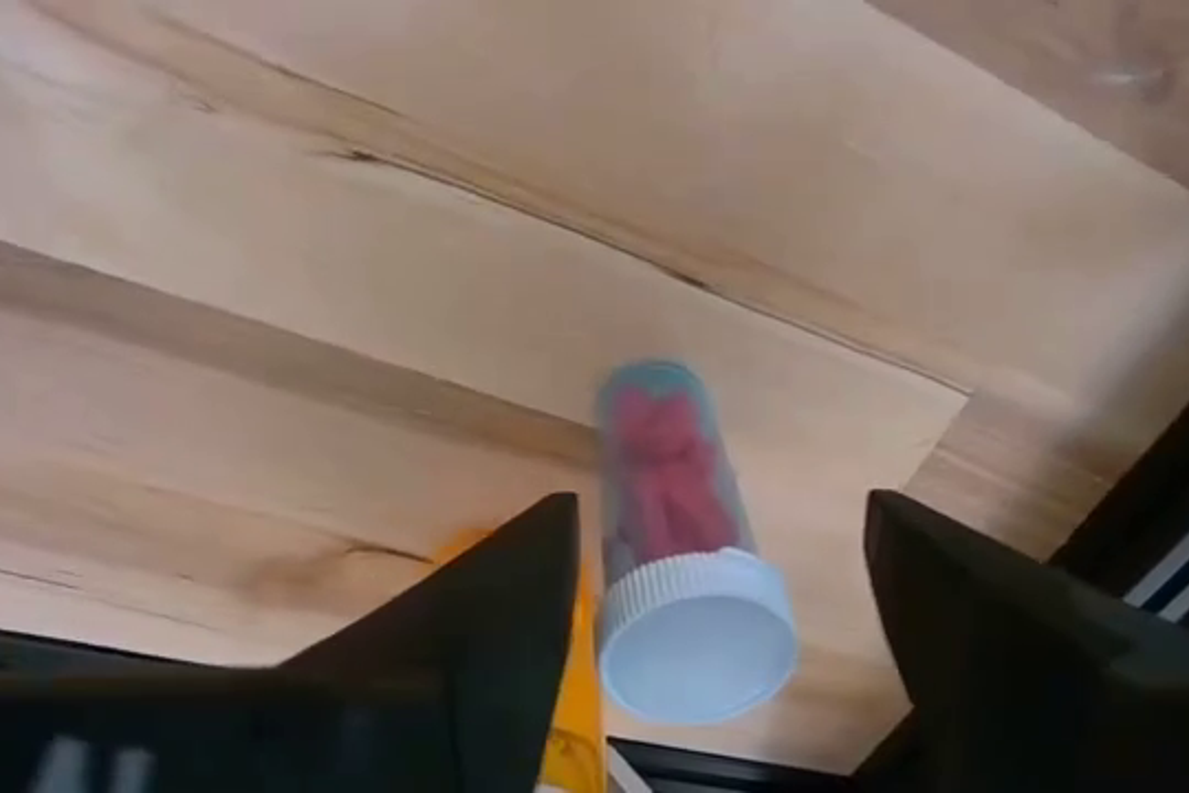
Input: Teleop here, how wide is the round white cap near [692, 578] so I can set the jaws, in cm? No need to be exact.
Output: That'd be about 3 centimeters.
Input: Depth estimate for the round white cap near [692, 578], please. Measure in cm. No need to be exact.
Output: Somewhere near 10 centimeters.
